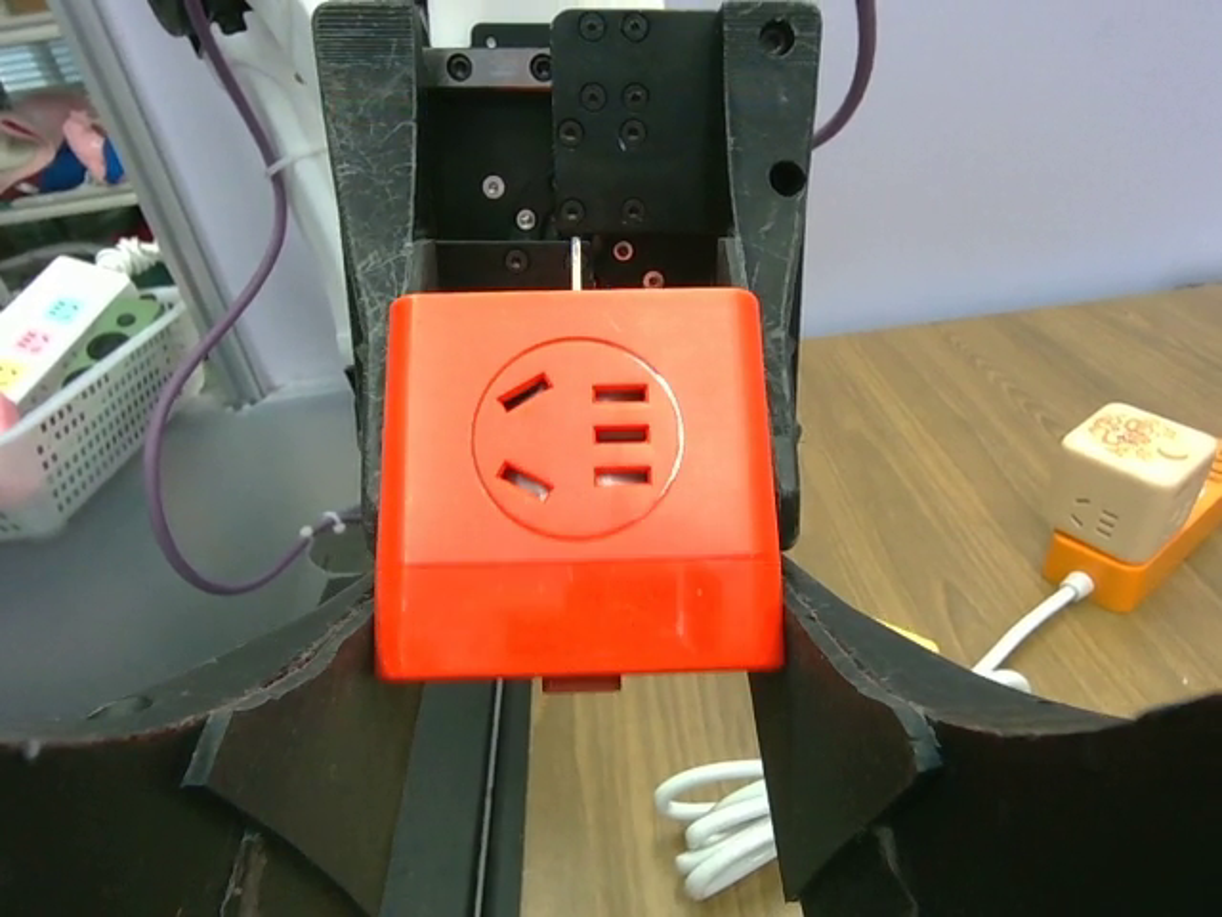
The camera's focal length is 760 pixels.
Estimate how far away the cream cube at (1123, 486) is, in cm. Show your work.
Real size: about 7.7 cm
Endpoints: (1099, 549), (1152, 412)
Size in the image = sqrt((1152 - 1099)^2 + (549 - 412)^2) = 147 px
Distance from the camera = focal length * real size / size in the image = 760 * 7.7 / 147 = 39.8 cm
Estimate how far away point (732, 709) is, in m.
0.387
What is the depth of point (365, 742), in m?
0.105
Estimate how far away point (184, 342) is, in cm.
78.8
